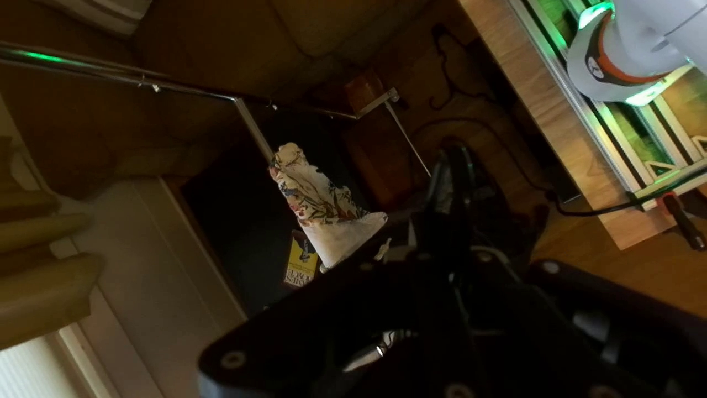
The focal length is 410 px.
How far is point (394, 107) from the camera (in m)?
1.587
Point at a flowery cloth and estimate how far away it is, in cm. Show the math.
Location: (339, 225)
Opposite edges: (270, 175), (361, 245)
Apparent size = √((361 - 270)² + (245 - 175)²) = 115 px
Physical size ≈ 24.2 cm
Depth = focal length × physical size / apparent size = 410 × 24.2 / 115 = 86.3 cm
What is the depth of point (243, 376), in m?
0.081
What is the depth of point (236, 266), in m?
1.339
